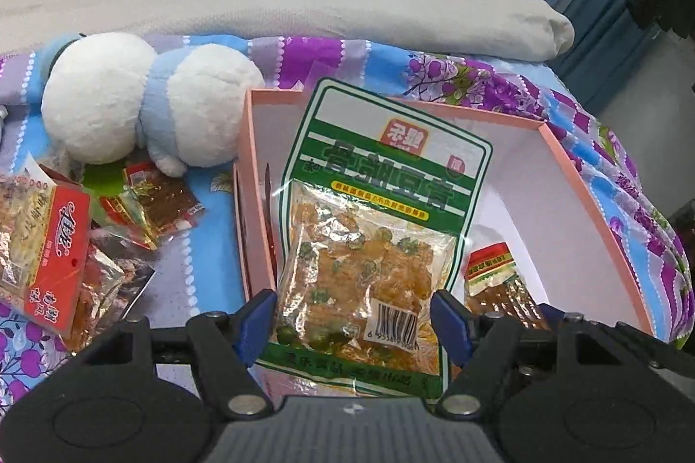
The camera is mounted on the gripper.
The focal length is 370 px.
Q: The green snack bag near (381, 184) stays where it is. Does the pink box near (535, 199) need to be moved left or right to reach it?
(1) right
(2) left
A: (2)
Q: Does the green snack bag near (381, 184) come in wider than 0.05 metres?
(1) No
(2) Yes
A: (2)
Q: Can you tell whether the green snack bag near (381, 184) is farther from the camera or closer to it than the pink box near (535, 199)?
(1) closer
(2) farther
A: (1)
